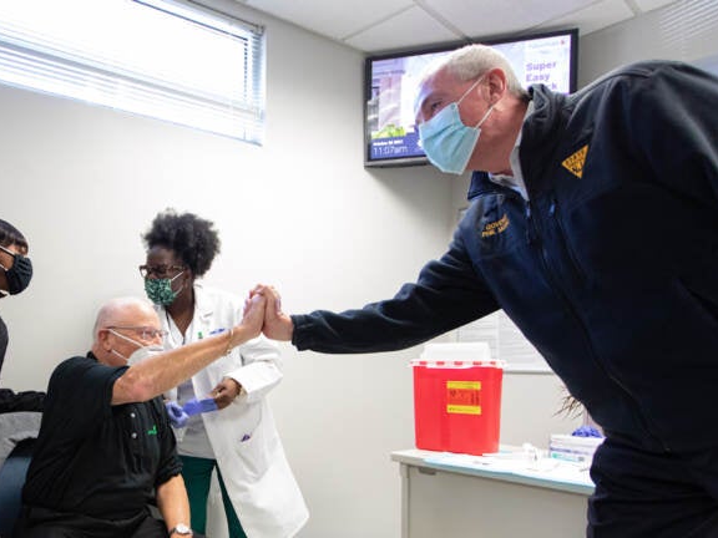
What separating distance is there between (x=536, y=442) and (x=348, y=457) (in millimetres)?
1111

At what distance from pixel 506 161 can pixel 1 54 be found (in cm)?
216

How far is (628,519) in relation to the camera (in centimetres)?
130

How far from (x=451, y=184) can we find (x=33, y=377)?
2908 mm

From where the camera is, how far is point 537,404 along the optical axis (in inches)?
149

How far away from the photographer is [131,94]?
2.87 meters

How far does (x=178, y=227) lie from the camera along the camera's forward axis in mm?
2596

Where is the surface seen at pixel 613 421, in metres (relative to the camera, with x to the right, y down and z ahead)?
(0.51, 0.31, 1.30)

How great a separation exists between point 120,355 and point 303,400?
63.3 inches

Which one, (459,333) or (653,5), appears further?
(459,333)

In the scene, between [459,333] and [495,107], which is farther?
[459,333]

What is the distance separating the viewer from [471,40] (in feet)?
12.4

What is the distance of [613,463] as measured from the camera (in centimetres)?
134

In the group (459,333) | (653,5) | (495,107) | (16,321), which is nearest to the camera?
(495,107)

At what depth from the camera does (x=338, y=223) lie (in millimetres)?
3706

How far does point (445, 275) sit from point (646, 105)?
2.48ft

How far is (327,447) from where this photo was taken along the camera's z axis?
352cm

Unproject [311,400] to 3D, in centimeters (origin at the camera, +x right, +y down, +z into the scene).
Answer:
(-27, 73, 345)

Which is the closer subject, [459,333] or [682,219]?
[682,219]

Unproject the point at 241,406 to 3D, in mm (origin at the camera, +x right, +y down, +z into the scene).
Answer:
(-457, 534, 2383)

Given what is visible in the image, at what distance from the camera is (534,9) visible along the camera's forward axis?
11.3 feet

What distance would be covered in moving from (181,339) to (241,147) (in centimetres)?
121

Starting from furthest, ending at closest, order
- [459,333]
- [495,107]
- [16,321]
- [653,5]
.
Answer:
1. [459,333]
2. [653,5]
3. [16,321]
4. [495,107]
